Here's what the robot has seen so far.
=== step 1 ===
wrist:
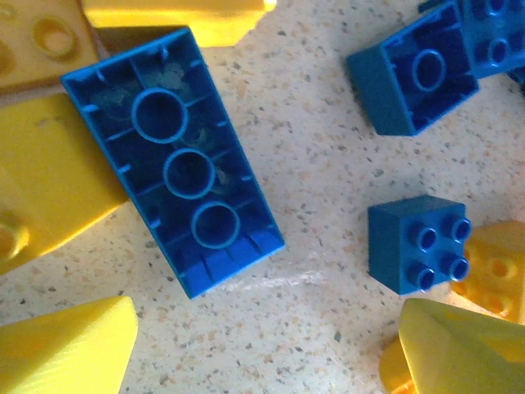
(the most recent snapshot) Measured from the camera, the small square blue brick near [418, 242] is 0.114 m away.
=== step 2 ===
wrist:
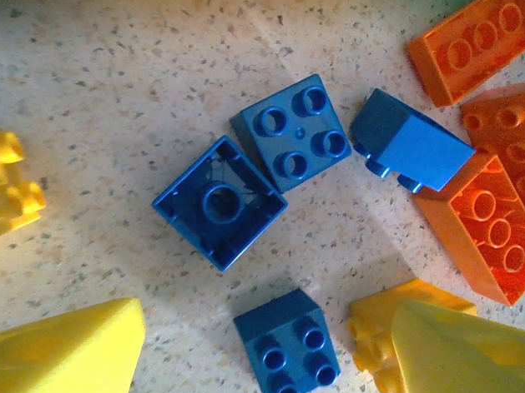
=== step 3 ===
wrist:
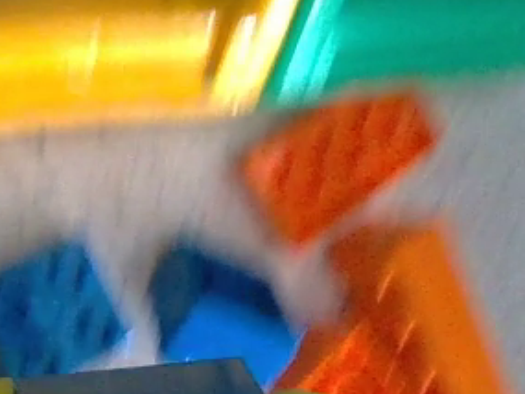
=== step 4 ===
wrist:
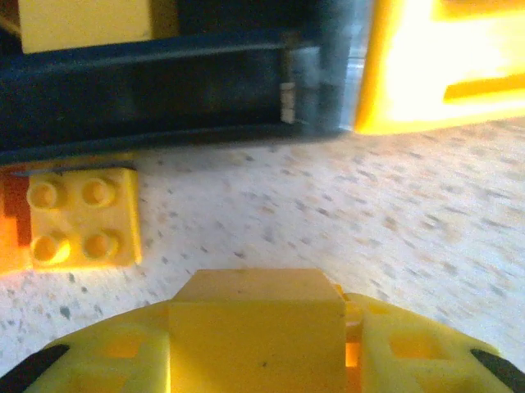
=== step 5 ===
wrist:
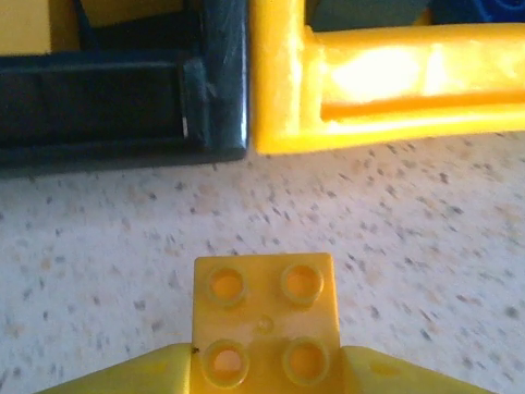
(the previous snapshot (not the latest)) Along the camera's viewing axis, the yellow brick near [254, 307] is 0.066 m out.
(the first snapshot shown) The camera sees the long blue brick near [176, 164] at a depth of 0.088 m.
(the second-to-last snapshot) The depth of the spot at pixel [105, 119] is 0.074 m.
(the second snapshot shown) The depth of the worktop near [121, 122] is 0.113 m.
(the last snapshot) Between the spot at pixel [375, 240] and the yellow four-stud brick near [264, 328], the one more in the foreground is the yellow four-stud brick near [264, 328].
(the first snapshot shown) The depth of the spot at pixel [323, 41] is 0.111 m.
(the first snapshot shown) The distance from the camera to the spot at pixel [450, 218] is 0.119 m.
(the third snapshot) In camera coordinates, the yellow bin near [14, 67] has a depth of 0.146 m.
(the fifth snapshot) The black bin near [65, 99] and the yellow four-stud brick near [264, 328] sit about 0.066 m from each other.
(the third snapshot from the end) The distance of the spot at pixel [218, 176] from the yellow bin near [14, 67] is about 0.082 m.
